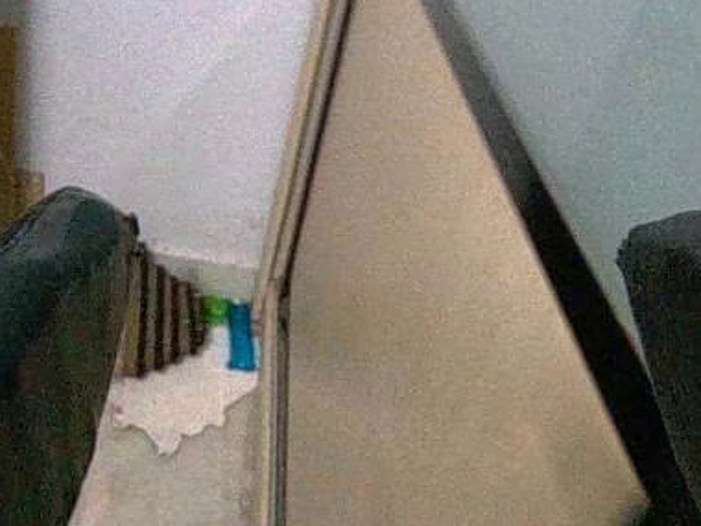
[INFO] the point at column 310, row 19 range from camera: 976mm
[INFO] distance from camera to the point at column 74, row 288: 75mm
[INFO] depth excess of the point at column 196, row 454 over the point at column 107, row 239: 907mm
